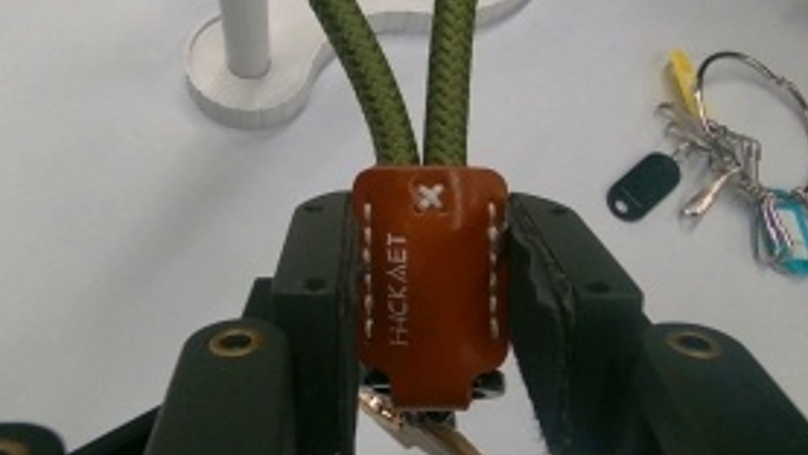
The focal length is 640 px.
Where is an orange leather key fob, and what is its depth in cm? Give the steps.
Pixel: (427, 208)
Endpoints: (430, 167), (430, 409)
Size in the image = 409 - 167 = 242 px
Real size ~ 3.7 cm
Depth = focal length * real size / size in the image = 640 * 3.7 / 242 = 9.8 cm
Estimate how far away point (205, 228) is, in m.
0.277
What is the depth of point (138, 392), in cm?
25.1
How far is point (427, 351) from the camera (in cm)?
9.6
